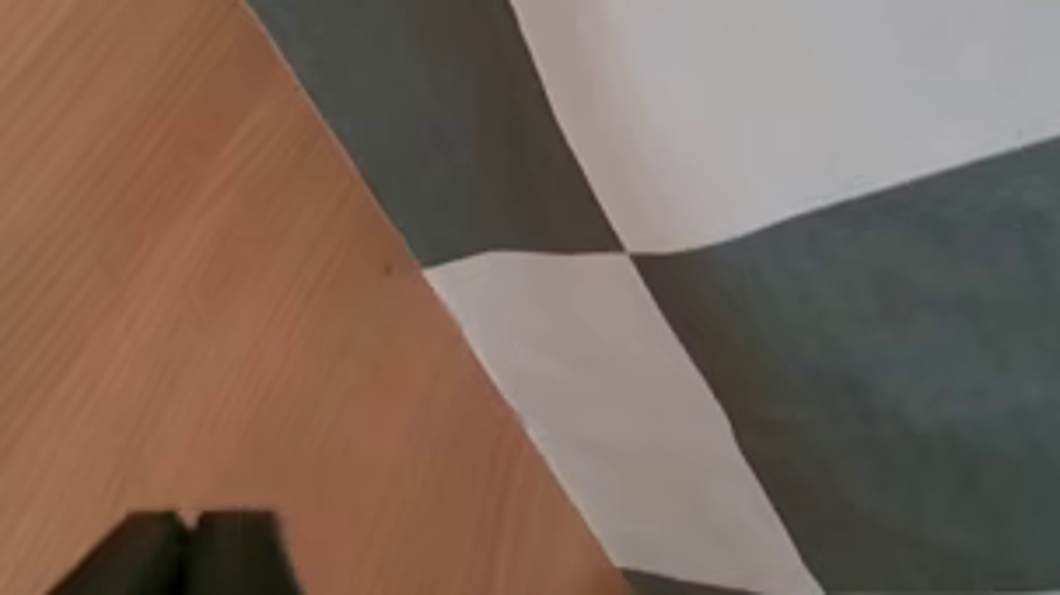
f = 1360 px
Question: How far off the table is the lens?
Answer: roughly 24.5 centimetres

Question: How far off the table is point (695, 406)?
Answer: roughly 7.3 centimetres

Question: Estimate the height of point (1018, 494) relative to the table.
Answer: roughly 15.6 centimetres

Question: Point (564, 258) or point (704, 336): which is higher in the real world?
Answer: point (704, 336)

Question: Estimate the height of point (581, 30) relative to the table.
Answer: roughly 10.0 centimetres

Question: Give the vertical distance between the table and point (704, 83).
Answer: roughly 12.5 centimetres

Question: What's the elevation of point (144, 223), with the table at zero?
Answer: roughly 0.0 centimetres

